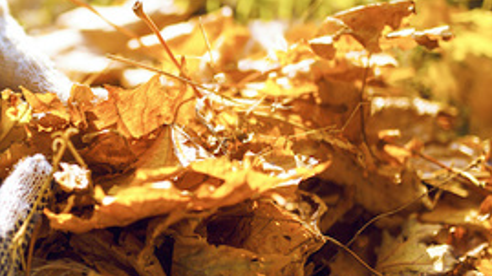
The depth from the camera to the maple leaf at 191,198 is 0.59 m.
